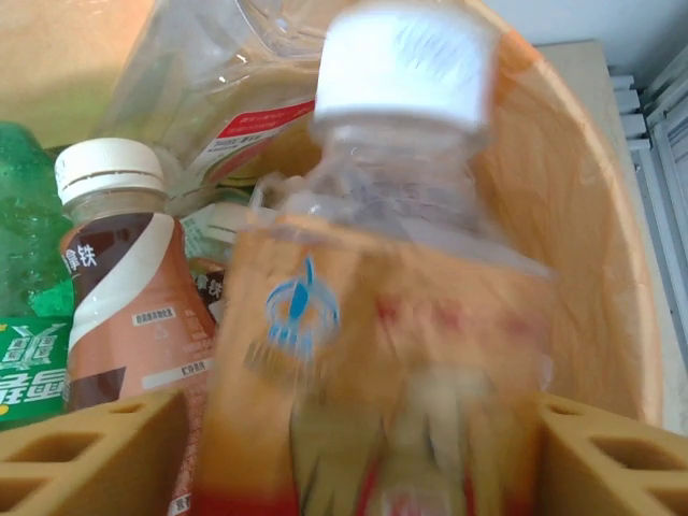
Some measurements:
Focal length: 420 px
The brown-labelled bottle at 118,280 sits 122 millimetres from the camera.
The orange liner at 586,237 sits 116 millimetres from the camera.
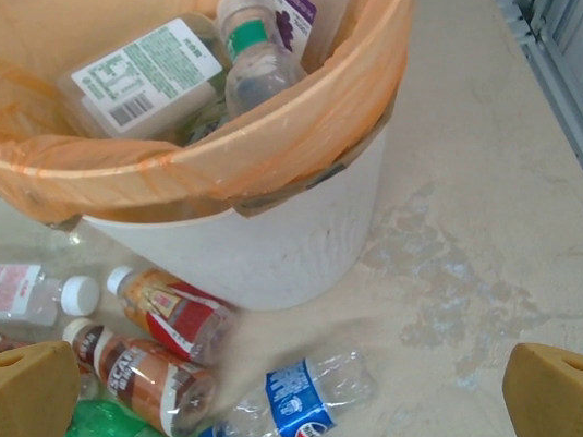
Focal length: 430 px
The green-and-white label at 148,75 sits 299 millimetres from the camera.
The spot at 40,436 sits 83 millimetres from the camera.
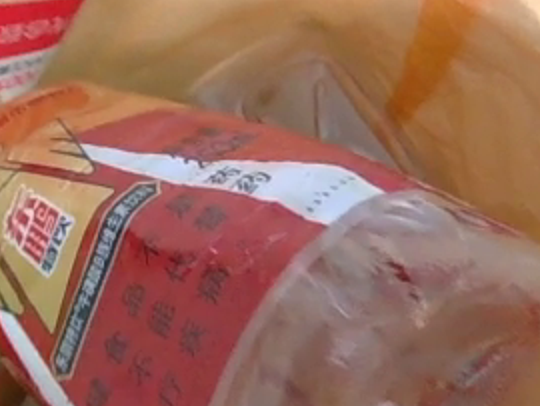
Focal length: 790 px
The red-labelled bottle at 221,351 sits 86 millimetres from the camera.
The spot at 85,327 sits 105 millimetres from the camera.
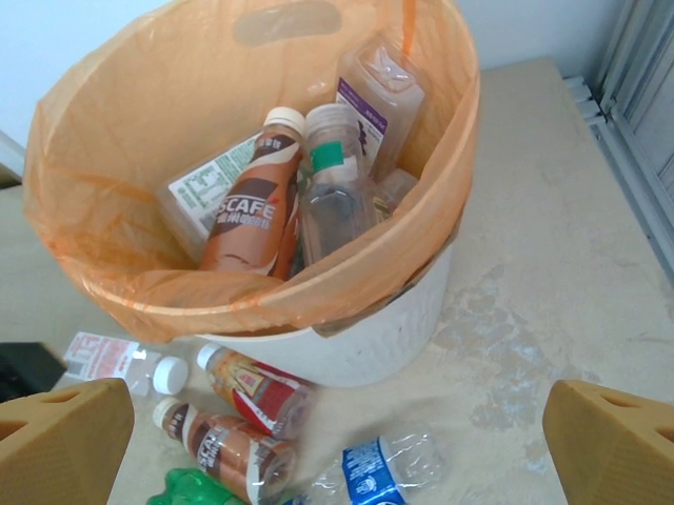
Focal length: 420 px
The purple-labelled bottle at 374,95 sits 292 millimetres from the camera.
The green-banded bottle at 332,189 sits 284 millimetres from the camera.
